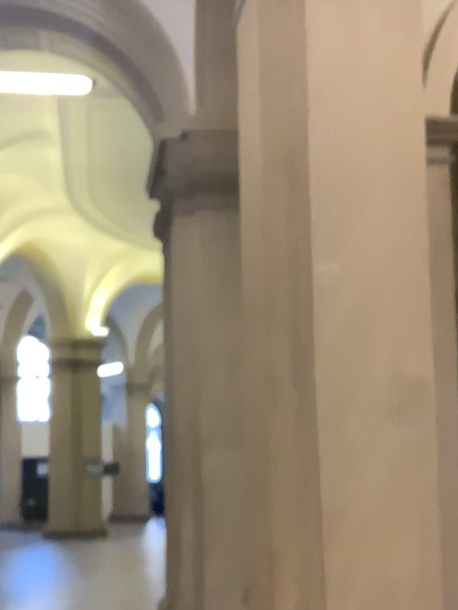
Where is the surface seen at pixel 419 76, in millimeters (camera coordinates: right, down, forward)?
(883, -1061, 4312)

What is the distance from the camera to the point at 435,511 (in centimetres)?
401

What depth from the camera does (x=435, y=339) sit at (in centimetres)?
413

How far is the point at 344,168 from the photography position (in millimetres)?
4079

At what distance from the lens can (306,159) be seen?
4063 millimetres

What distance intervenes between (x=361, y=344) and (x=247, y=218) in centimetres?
96

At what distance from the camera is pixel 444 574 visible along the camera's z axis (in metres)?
4.02

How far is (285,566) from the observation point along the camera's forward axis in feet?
13.1

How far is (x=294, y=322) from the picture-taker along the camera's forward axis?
4.06 metres

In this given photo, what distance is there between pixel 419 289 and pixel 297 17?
1.35 metres

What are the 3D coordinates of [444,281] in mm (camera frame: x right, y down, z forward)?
(994, -107, 4220)

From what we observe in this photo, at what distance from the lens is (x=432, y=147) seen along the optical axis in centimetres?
423

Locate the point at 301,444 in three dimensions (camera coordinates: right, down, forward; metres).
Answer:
(0.32, 0.61, 3.92)

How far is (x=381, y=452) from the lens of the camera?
3.90 metres
